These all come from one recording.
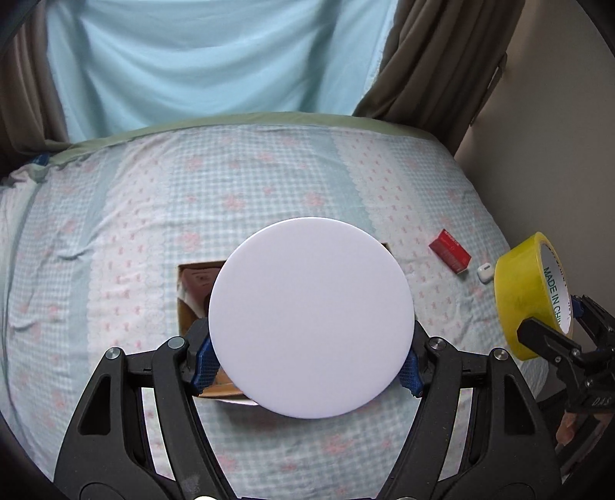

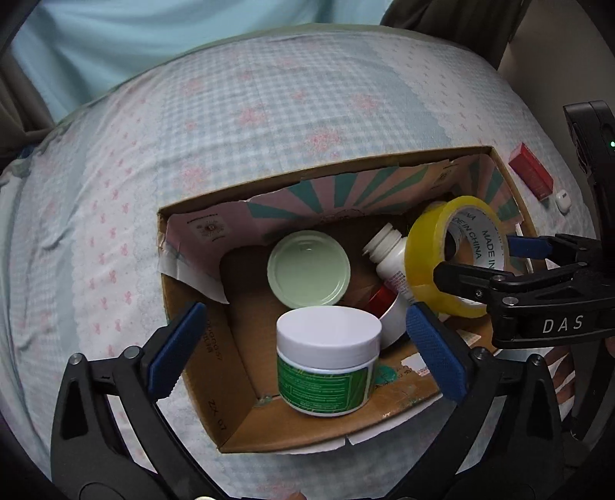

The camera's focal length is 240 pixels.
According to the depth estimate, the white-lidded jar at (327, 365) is 5 inches from the camera.
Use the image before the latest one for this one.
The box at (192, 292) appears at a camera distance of 12 inches.
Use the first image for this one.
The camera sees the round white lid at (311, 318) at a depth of 3 inches.
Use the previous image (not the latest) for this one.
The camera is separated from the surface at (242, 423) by 10 inches.
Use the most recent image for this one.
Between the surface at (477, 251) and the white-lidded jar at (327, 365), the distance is 7 inches.
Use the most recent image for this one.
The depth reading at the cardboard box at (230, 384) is 6 inches.
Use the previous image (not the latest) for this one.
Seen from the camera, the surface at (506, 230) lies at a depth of 28 inches.
